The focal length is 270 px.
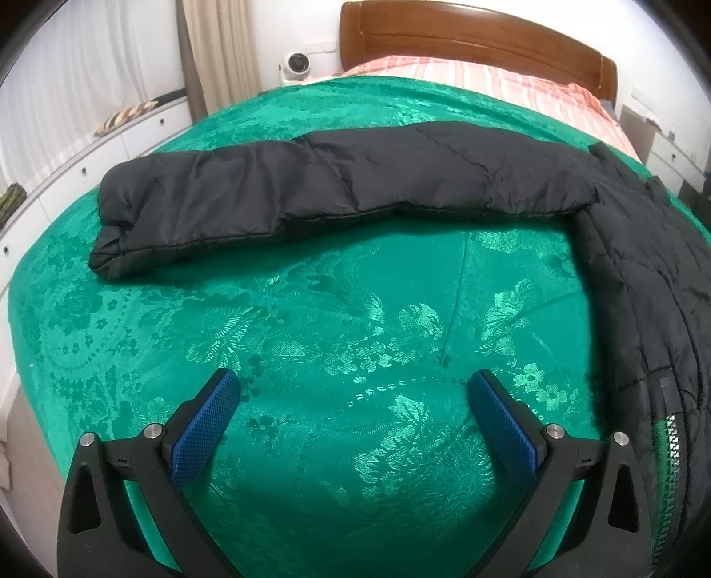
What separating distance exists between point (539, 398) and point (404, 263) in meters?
0.101

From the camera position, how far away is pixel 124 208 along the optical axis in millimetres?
152

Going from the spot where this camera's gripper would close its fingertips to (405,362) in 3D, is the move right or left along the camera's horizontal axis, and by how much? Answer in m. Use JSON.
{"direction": "right", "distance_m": 0.023}

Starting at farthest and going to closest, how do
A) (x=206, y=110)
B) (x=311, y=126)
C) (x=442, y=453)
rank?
(x=206, y=110), (x=311, y=126), (x=442, y=453)

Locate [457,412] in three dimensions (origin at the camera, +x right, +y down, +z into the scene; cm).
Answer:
(4.2, 4.8, 9.7)

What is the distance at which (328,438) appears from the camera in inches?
3.68

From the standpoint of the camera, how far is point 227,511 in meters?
0.071

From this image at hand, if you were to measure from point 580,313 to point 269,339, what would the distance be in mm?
177

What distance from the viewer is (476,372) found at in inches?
3.98

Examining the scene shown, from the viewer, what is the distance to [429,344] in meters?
0.119

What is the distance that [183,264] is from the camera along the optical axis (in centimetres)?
16.0

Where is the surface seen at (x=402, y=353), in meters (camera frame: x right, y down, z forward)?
(0.022, 0.026, 0.116)

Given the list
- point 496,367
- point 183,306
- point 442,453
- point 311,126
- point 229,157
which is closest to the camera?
point 442,453

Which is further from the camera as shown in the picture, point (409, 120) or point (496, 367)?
point (409, 120)

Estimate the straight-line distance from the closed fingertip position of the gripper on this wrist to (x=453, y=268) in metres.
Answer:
0.078

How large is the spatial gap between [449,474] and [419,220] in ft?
0.494

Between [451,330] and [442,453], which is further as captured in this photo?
[451,330]

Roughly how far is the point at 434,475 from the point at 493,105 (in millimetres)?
849

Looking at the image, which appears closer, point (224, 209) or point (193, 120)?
point (224, 209)

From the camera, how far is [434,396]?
10.3cm

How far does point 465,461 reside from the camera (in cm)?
8.4

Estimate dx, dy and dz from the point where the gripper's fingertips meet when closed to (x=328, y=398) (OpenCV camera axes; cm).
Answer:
(-0.9, 0.7, -2.6)

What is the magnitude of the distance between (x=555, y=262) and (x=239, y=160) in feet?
0.810

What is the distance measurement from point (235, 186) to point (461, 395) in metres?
0.179

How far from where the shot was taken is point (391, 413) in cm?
9.9

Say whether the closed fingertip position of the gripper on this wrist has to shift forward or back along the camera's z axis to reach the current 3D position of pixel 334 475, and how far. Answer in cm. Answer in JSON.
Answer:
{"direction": "back", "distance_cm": 4.7}

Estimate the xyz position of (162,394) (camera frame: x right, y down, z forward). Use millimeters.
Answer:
(-91, 48, 102)
